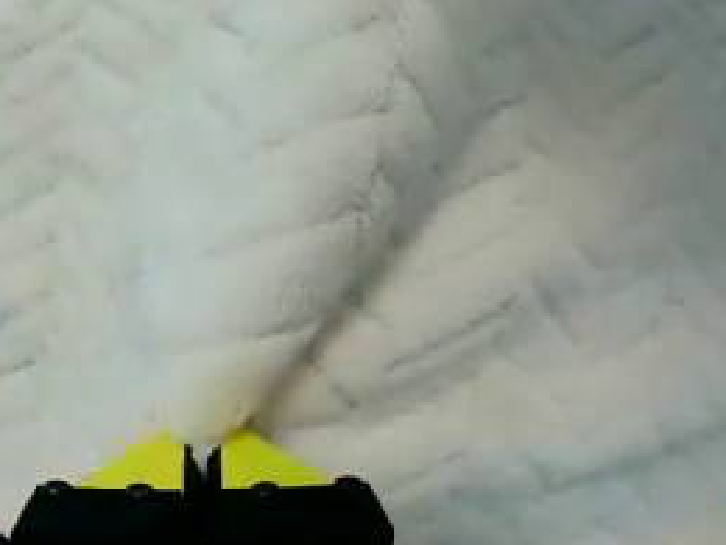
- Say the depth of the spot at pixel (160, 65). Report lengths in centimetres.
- Somewhere near 14.1 centimetres.
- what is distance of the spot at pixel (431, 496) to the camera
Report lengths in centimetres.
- It's roughly 13.5 centimetres from the lens.
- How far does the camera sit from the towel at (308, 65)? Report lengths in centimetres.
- The towel at (308, 65) sits about 12.3 centimetres away.
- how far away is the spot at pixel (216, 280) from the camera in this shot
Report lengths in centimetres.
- About 12.0 centimetres from the camera.
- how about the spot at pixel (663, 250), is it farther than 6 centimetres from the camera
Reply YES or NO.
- YES
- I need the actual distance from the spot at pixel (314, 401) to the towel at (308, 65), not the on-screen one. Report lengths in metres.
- Estimated: 0.073 metres.
